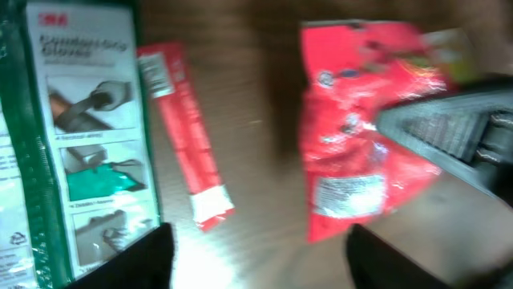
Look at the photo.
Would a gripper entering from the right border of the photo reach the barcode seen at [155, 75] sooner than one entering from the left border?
No
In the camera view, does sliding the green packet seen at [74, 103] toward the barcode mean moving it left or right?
Right
